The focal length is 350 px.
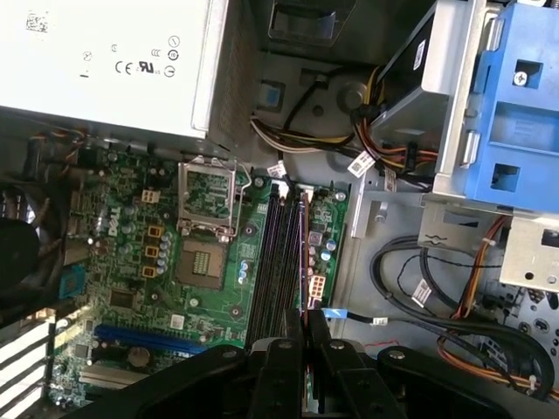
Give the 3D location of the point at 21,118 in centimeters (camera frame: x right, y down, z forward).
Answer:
(-16.2, -6.0, 21.3)

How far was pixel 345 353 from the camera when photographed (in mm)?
109

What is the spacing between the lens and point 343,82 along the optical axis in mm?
301

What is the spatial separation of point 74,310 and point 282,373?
298 millimetres

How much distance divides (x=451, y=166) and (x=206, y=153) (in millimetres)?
163

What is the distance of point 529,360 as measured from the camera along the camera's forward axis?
0.808ft

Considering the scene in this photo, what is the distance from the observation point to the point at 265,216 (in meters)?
0.302

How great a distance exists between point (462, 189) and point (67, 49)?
191 mm

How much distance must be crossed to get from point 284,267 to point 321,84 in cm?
16.3

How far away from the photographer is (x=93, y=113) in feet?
0.521

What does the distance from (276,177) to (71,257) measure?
196mm

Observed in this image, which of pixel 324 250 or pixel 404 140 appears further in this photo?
pixel 324 250

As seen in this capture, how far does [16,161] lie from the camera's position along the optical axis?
23.0 centimetres

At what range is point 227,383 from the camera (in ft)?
0.330

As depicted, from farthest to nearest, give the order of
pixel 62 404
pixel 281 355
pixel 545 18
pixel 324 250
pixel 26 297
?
1. pixel 62 404
2. pixel 324 250
3. pixel 26 297
4. pixel 545 18
5. pixel 281 355

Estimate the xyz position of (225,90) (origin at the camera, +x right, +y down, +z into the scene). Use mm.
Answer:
(-28, -64, 178)

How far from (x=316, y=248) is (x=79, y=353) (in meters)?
0.241

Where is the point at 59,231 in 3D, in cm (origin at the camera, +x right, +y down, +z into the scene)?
(-16.4, 1.4, 25.5)

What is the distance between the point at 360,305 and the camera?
0.320m

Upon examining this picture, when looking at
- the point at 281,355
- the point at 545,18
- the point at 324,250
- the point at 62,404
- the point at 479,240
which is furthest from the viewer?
the point at 62,404

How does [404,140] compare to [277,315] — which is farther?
[277,315]

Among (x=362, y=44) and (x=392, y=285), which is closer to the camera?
(x=362, y=44)

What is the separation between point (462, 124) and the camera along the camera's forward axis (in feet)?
0.492
